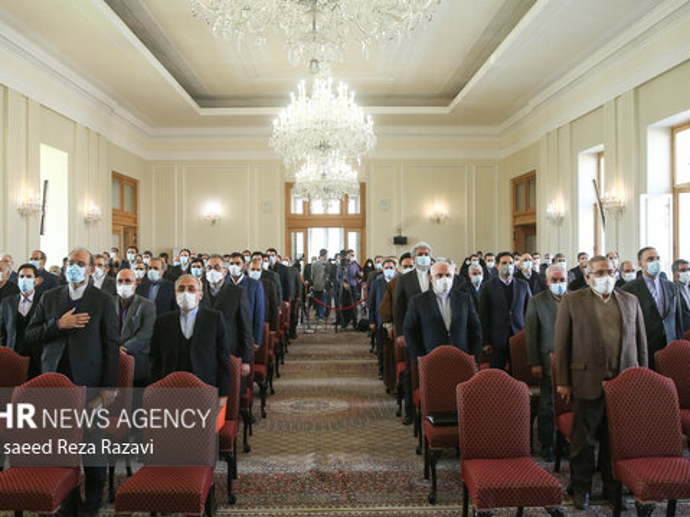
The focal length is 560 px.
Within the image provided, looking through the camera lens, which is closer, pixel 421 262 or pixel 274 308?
pixel 421 262

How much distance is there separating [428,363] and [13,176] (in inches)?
347

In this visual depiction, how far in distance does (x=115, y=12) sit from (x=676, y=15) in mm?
9425

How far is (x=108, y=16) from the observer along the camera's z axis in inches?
363

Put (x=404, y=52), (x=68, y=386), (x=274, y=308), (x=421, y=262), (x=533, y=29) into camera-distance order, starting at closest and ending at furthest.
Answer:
1. (x=68, y=386)
2. (x=421, y=262)
3. (x=274, y=308)
4. (x=533, y=29)
5. (x=404, y=52)

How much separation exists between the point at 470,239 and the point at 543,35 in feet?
27.6

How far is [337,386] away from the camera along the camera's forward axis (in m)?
7.67

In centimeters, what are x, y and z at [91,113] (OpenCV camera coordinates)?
(-595, -341, 1322)

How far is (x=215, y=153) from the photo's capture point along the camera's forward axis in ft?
58.3

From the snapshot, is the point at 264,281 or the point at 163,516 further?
the point at 264,281

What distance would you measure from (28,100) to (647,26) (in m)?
11.0

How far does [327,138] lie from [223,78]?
5426 mm

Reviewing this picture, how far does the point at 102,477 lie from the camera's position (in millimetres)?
3908

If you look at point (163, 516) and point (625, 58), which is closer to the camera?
point (163, 516)

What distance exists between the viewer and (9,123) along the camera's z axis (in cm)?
981

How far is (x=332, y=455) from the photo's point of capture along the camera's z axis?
500cm

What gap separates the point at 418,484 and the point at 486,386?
4.25ft

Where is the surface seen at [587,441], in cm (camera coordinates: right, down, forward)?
(164, 124, 384)

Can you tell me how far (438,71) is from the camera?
1369 cm

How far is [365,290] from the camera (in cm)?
1323

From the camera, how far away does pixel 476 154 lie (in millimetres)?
17806

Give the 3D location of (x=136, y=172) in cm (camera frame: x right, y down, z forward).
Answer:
(-621, -257, 1678)

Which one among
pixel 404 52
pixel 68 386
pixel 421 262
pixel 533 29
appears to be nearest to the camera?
pixel 68 386
